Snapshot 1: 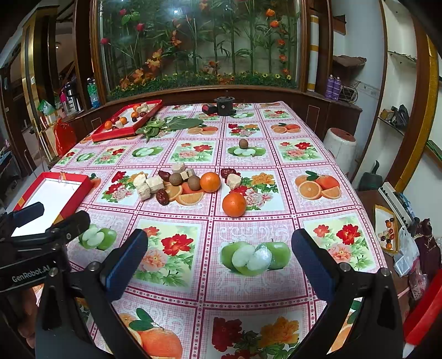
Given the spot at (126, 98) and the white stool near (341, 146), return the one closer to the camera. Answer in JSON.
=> {"result": "white stool near (341, 146)"}
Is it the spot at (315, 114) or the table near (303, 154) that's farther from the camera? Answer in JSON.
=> {"result": "spot at (315, 114)"}
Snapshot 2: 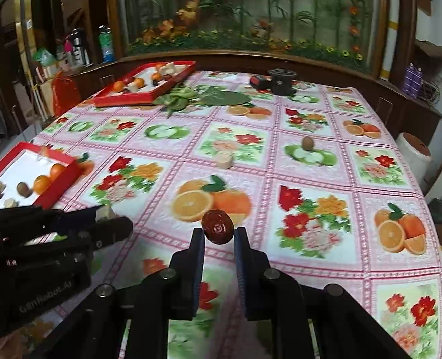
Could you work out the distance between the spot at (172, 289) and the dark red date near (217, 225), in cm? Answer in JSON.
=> {"result_cm": 5.7}
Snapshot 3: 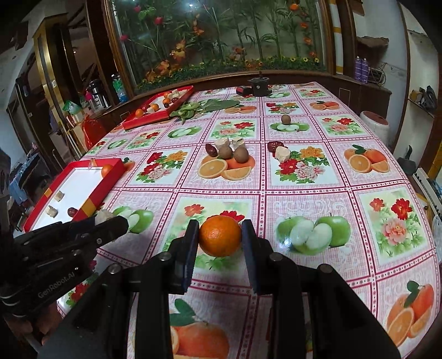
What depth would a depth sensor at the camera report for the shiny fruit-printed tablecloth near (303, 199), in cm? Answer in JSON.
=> {"result_cm": 17.8}
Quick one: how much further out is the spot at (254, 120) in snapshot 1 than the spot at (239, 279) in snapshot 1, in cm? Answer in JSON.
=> {"result_cm": 32.7}
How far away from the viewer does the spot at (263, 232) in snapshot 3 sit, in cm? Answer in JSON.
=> {"result_cm": 16.1}
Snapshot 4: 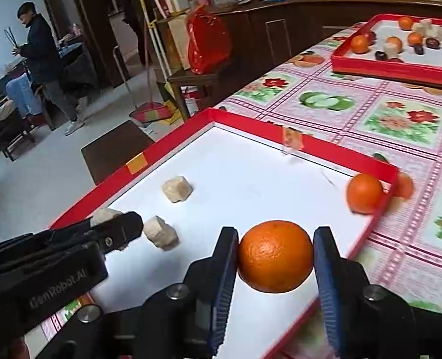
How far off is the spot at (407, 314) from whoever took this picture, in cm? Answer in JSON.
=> {"result_cm": 6.0}
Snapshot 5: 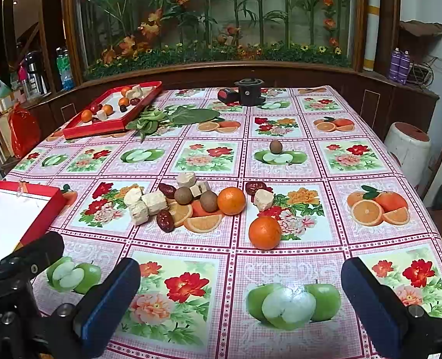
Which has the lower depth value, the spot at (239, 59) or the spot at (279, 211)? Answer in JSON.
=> {"result": "spot at (279, 211)"}
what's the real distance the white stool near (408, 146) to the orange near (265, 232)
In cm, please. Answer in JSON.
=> {"result_cm": 109.1}
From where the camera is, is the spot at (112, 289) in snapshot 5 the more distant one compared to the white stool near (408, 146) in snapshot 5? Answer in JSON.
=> {"result": false}
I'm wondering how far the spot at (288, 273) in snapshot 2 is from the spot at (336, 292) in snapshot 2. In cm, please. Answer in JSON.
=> {"result_cm": 10.5}
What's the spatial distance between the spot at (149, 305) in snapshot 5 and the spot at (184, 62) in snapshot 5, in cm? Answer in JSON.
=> {"result_cm": 128.5}
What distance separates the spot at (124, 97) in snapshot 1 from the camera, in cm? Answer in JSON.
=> {"result_cm": 113.5}
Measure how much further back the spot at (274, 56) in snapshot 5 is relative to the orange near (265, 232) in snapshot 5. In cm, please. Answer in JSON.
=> {"result_cm": 93.8}
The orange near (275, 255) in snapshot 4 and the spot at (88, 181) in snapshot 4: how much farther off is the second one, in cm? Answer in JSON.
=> {"result_cm": 176.4}
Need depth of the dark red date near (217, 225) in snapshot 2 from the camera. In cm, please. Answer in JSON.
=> {"result_cm": 12.5}
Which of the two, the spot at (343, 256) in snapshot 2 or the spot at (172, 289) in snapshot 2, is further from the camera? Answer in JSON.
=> {"result": "spot at (343, 256) in snapshot 2"}
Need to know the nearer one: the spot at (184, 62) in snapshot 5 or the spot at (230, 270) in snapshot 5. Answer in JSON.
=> {"result": "spot at (230, 270) in snapshot 5"}
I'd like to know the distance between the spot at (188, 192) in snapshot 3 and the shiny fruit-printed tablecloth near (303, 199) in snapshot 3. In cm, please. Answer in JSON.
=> {"result_cm": 14.4}
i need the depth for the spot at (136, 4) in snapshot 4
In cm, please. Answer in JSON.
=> {"result_cm": 183.7}
